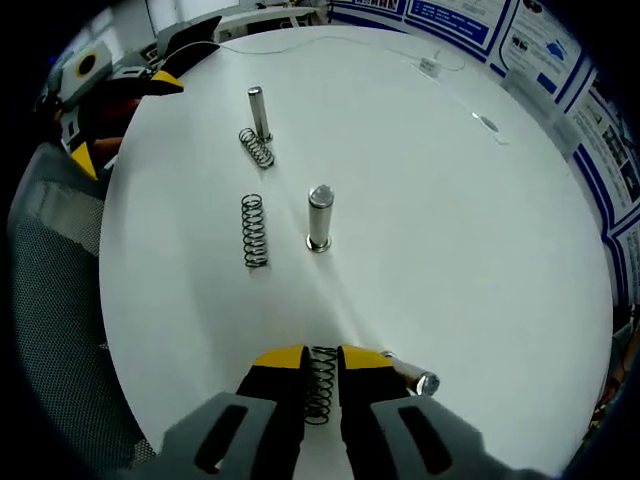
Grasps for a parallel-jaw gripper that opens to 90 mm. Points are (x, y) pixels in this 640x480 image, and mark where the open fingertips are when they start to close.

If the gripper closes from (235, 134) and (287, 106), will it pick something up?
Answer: Yes

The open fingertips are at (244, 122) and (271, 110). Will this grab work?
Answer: Yes

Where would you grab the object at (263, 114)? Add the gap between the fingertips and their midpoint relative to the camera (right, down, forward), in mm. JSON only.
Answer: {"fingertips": [[246, 129], [281, 114]], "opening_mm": 33, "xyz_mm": [-50, -105, 149]}

